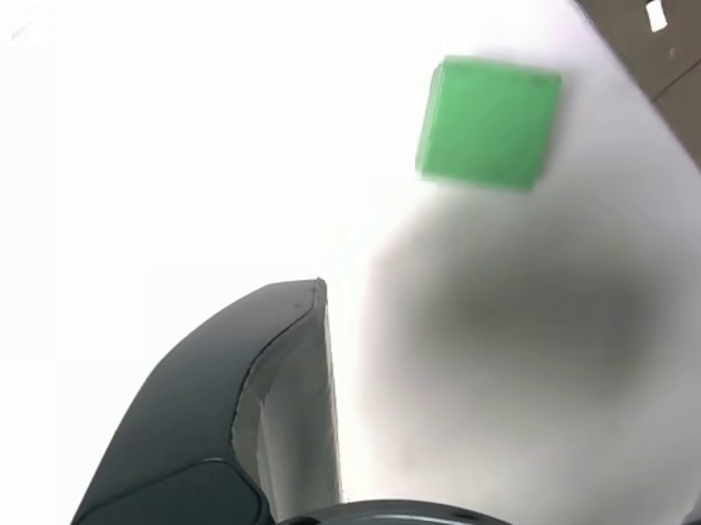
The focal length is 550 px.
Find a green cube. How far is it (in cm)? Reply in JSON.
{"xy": [491, 111], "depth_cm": 19.3}
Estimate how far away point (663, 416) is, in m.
0.263
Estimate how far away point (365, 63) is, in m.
0.220
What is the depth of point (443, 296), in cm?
25.1
